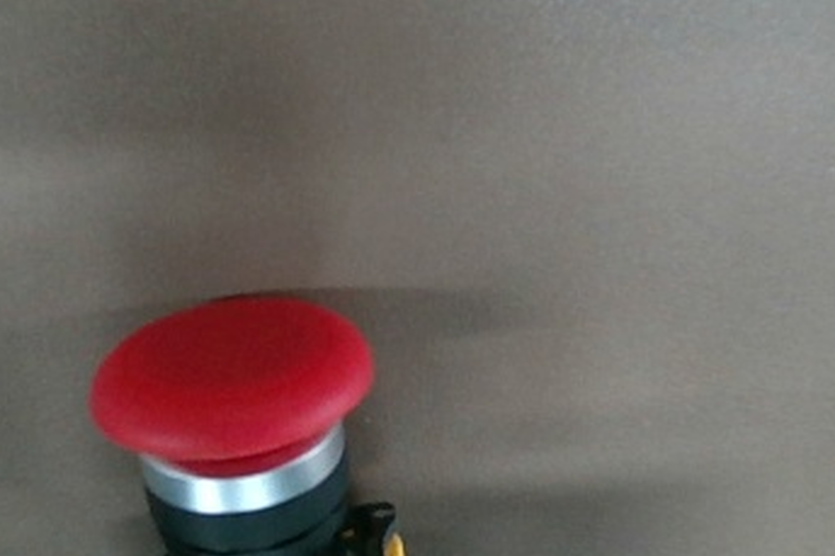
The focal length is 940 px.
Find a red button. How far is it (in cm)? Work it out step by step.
Position in the image: (222, 389)
Edge pixels: (102, 429), (368, 345)
Size in the image = sqrt((368 - 102)**2 + (429 - 345)**2) = 279 px
True size ~ 4.0 cm
Depth = focal length * true size / size in the image = 940 * 4.0 / 279 = 13.5 cm
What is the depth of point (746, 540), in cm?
16.6
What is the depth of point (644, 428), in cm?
15.8
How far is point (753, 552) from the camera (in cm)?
16.7
